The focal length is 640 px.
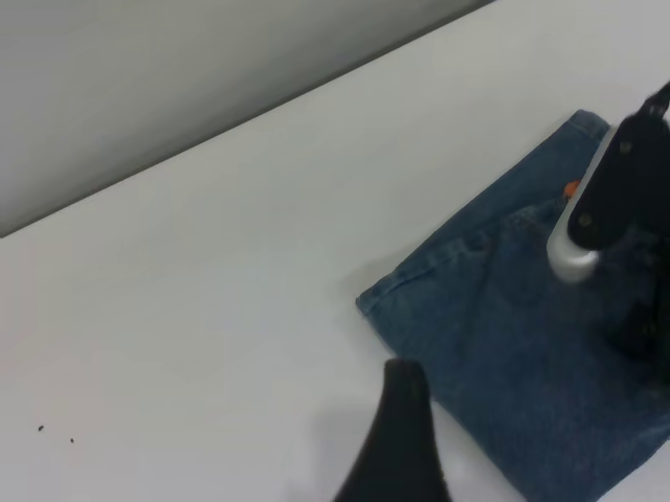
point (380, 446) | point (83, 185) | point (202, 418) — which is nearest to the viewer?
point (380, 446)

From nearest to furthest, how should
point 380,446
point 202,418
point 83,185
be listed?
point 380,446 < point 202,418 < point 83,185

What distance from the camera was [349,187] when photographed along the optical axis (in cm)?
46.2

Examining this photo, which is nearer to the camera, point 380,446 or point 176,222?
point 380,446

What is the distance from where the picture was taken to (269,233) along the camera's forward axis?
17.82 inches

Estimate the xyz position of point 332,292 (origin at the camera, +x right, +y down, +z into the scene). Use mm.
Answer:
(-7, 23, 425)

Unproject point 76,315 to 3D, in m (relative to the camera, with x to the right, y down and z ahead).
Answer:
(-0.180, 0.039, 0.439)

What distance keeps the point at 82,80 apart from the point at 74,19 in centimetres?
5.3

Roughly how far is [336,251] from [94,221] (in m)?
0.184

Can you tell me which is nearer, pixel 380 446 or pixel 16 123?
pixel 380 446

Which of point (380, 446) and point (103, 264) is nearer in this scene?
point (380, 446)

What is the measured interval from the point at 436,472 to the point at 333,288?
1.116ft

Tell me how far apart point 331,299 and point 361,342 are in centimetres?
3.6

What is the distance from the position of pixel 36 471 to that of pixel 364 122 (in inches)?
12.72

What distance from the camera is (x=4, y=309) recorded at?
447 millimetres

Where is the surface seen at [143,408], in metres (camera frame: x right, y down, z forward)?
(-0.124, 0.094, 0.404)

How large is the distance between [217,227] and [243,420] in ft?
0.468

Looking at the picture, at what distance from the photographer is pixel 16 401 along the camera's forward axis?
0.415 meters

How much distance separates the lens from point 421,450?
9.4cm

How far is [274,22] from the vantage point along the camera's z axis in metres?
0.519

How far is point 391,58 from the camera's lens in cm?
51.8

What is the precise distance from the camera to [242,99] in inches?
22.43

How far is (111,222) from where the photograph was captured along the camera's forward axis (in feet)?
1.553
